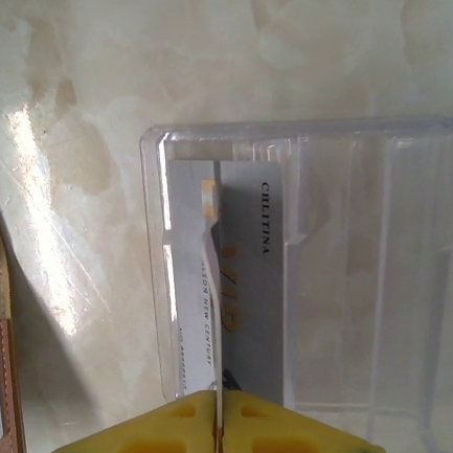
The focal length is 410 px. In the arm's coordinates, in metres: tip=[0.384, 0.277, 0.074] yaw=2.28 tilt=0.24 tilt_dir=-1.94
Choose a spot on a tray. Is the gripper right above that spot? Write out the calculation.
Tray: pixel (405, 261)
Going straight down, the gripper lands at: (230, 356)
Offset right in the picture ≈ 0.058 m
Offset up in the picture ≈ 0.021 m
Picture right, in the arm's axes = (cos(yaw), sin(yaw)) = (cos(2.28), sin(2.28)) = (-0.651, 0.759)
Picture up, in the arm's axes = (-sin(yaw), cos(yaw)) = (-0.759, -0.651)
Move = offset right · picture right + offset up · picture up = 0.058 · (-0.651, 0.759) + 0.021 · (-0.759, -0.651) = (-0.054, 0.030) m
New position = tip + move = (0.384, 0.277) + (-0.054, 0.030) = (0.330, 0.307) m
Distance to move = √((-0.054)² + 0.030²) = 0.062 m
Lined up (within 0.02 m)? 0.062 ≥ 0.02, so no
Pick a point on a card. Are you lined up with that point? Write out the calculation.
Card: pixel (249, 282)
Going straight down, the gripper lands at: (230, 356)
Offset right in the picture ≈ 0.005 m
Offset up in the picture ≈ 0.023 m
Picture right, in the arm's axes = (cos(yaw), sin(yaw)) = (cos(2.28), sin(2.28)) = (-0.651, 0.759)
Picture up, in the arm's axes = (-sin(yaw), cos(yaw)) = (-0.759, -0.651)
Move = offset right · picture right + offset up · picture up = 0.005 · (-0.651, 0.759) + 0.023 · (-0.759, -0.651) = (-0.021, -0.011) m
New position = tip + move = (0.384, 0.277) + (-0.021, -0.011) = (0.363, 0.266) m
Distance to move = √((-0.021)² + (-0.011)²) = 0.024 m
Lined up (within 0.02 m)? 0.024 ≥ 0.02, so no
